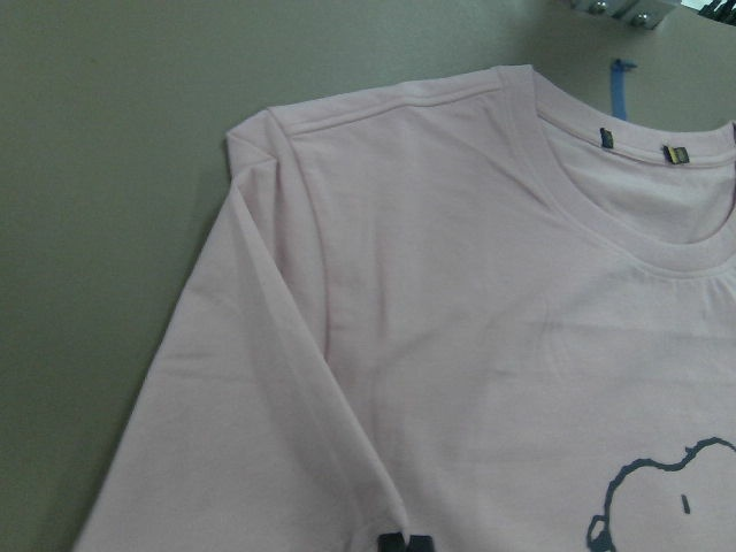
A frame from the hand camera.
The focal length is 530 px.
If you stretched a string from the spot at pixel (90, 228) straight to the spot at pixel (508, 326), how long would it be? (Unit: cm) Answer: about 18.4 cm
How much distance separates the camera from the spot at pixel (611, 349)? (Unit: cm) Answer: about 26.8 cm
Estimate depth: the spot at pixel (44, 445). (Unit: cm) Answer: about 18.2 cm
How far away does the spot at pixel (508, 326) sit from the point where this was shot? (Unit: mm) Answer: about 253 mm
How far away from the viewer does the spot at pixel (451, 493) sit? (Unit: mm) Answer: about 223 mm
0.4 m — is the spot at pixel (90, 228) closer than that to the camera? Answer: yes
